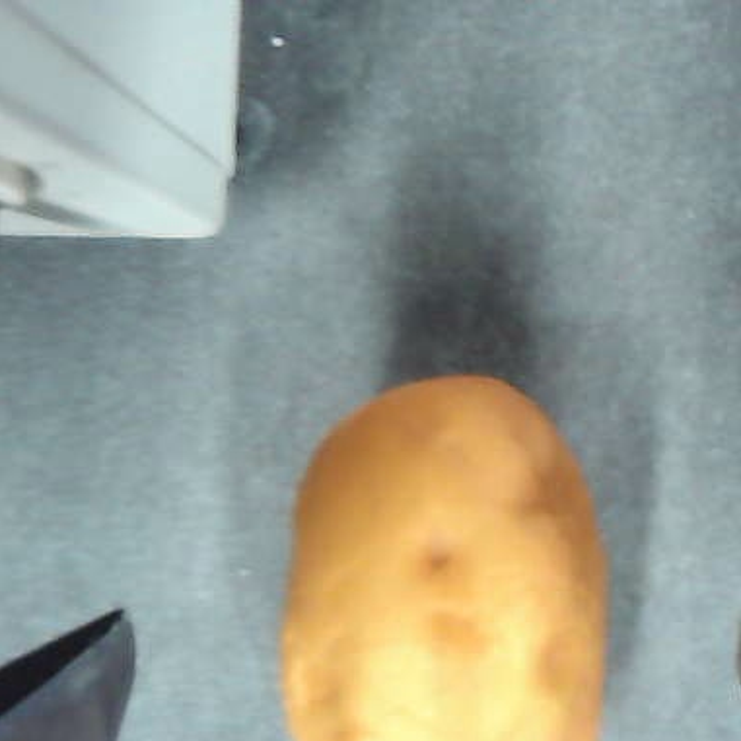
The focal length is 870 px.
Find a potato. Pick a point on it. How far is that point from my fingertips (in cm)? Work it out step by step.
Where the fingertips would meet: pixel (446, 633), depth ≈ 13.4 cm
Potato: pixel (450, 613), depth ≈ 14.8 cm
Forward = object depth - fingertip depth = 14.8 - 13.4 = 1.4 cm
Right of the fingertips ≈ 0.1 cm
Down from the fingertips ≈ 0.0 cm
Straight-line distance = √(forward² + right² + down²) = √(1.4² + 0.1² + 0.0²) = 1.4 cm
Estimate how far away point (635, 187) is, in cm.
19.6
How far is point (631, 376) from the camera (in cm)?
19.7
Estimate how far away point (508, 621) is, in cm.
14.9
